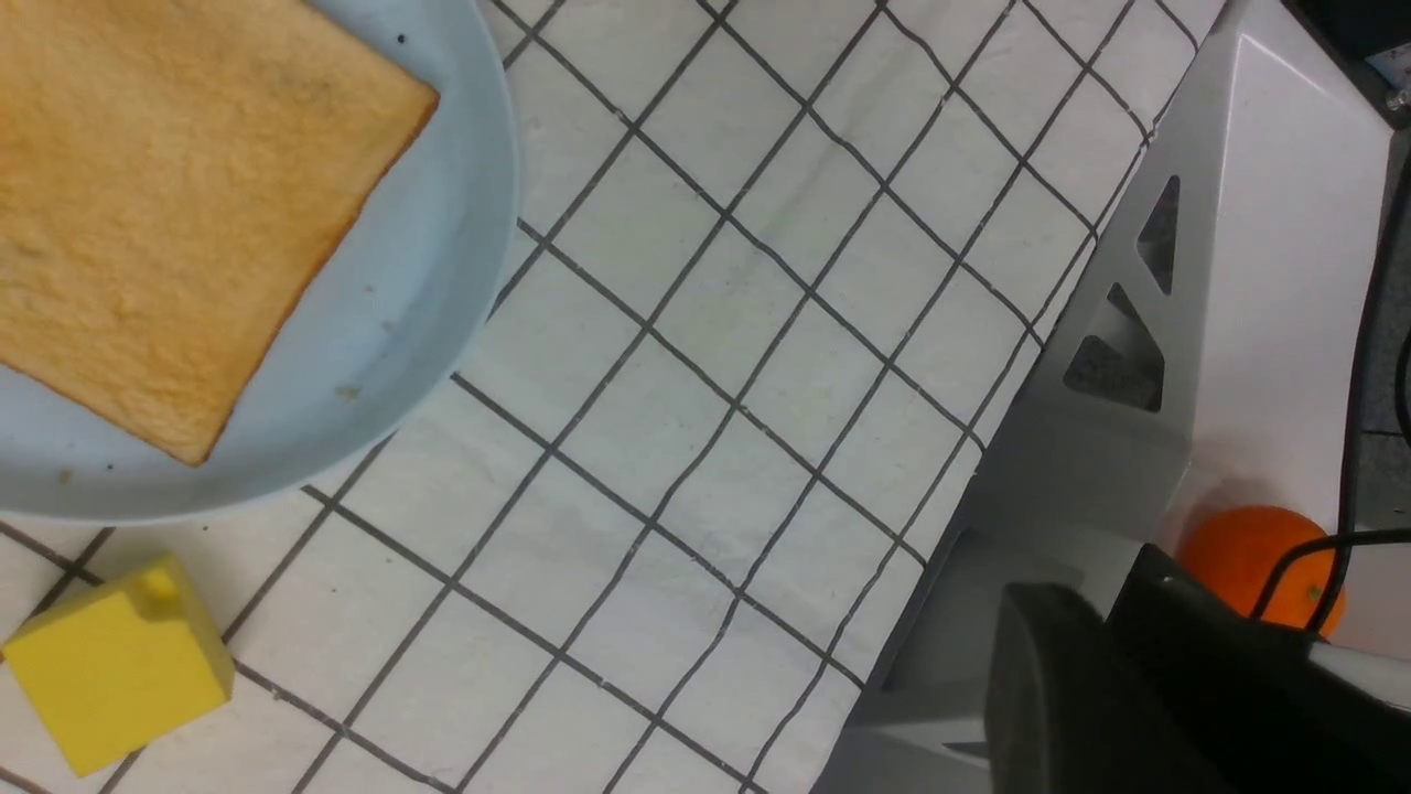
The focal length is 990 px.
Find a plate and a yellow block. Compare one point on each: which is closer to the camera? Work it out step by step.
Plate: at (394, 307), depth ≈ 28.9 cm
Yellow block: at (119, 660), depth ≈ 24.5 cm
Compare the depths: 24.5 < 28.9
Answer: yellow block
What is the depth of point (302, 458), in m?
0.272
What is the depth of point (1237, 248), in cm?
49.0
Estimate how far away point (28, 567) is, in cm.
25.5
